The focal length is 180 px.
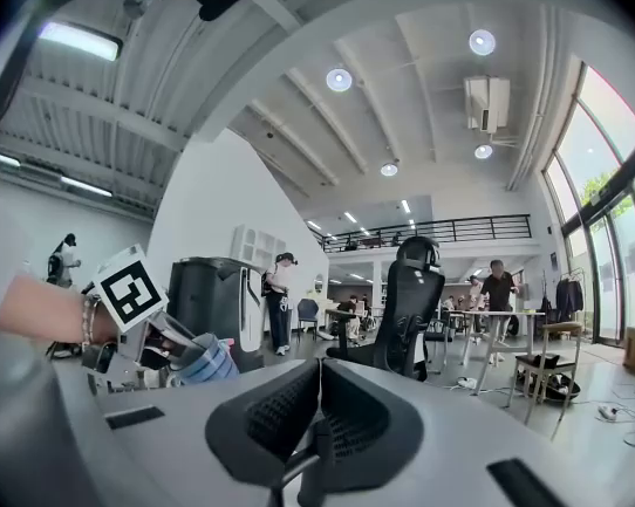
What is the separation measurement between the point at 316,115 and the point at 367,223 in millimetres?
4481

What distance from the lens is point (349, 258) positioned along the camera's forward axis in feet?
21.462

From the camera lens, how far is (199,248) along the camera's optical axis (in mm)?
2169

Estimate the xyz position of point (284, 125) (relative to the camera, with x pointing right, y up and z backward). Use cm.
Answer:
(-103.7, 396.3, -486.4)

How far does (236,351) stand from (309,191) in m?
7.523

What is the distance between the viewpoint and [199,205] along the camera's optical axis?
180.1cm

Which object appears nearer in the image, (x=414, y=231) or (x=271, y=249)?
(x=271, y=249)

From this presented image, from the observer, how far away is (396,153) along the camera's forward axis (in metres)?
5.470

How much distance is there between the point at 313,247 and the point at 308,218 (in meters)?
3.456

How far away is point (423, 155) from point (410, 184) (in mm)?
1167

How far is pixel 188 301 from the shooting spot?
4.005 ft

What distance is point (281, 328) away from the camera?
234.4cm

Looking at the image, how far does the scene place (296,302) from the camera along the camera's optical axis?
3.726 m

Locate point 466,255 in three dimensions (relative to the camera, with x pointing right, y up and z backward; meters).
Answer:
(4.491, 0.019, -4.365)

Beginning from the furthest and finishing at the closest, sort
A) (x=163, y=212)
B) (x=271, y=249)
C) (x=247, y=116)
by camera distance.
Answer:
(x=247, y=116)
(x=271, y=249)
(x=163, y=212)

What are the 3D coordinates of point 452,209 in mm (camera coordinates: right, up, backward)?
(4459, 1568, -4958)

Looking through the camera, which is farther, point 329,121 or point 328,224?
point 328,224

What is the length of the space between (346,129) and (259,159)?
357.6 cm

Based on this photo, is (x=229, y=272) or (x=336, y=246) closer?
(x=229, y=272)

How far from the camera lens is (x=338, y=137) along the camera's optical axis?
5.354m

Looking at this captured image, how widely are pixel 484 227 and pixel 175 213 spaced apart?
7.190 m

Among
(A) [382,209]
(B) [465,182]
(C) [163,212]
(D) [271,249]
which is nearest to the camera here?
(C) [163,212]

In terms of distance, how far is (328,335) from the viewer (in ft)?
10.982
